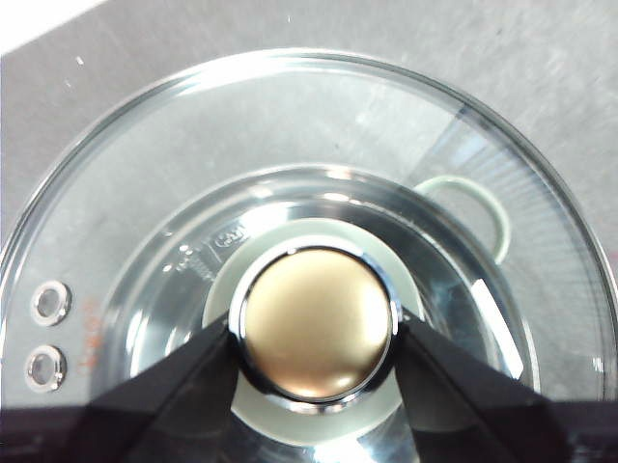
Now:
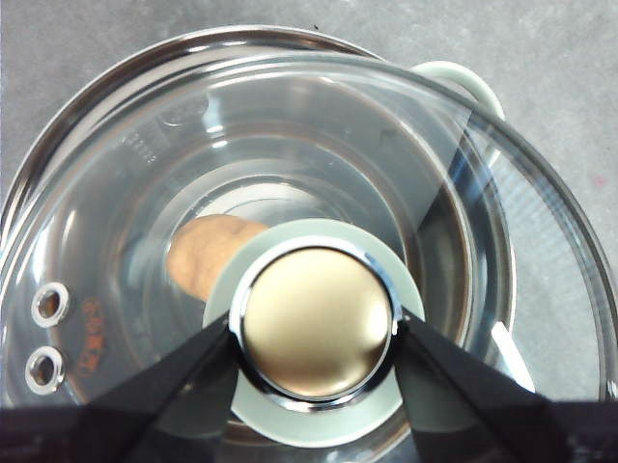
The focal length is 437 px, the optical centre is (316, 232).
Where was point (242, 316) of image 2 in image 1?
moved
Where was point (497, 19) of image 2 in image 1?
hidden
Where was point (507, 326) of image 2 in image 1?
hidden
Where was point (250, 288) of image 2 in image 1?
moved
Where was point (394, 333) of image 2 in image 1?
moved
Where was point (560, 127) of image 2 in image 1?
hidden
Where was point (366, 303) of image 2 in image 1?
moved
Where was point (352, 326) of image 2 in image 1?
moved
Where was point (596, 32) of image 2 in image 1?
[583, 124]
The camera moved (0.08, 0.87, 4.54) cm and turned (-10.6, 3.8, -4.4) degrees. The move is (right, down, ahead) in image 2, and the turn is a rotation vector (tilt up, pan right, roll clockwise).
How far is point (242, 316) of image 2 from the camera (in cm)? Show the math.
Same point in image 1: it moved, so can't triangulate
Depth by eye ≈ 11.0 cm
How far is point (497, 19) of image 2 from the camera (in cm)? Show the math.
Same point in image 1: hidden, so can't triangulate
Depth by eye ≈ 39.5 cm
